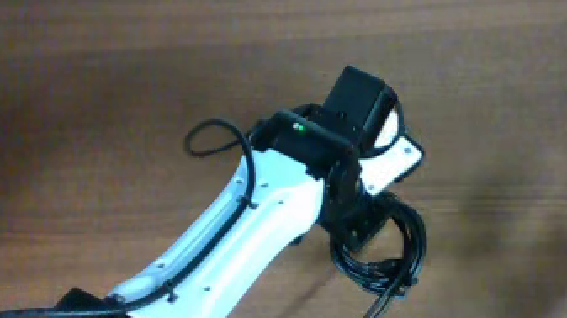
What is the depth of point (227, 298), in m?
0.503
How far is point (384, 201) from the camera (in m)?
0.762
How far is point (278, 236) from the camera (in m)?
0.548
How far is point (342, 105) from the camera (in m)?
0.656
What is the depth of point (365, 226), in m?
0.760
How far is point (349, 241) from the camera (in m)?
0.759
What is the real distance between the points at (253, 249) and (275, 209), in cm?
3.7
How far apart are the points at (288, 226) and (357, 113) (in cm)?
14.3
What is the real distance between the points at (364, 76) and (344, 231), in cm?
17.2
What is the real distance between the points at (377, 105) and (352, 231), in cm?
14.3
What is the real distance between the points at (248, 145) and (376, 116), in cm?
12.4
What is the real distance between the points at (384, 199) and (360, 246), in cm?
5.2
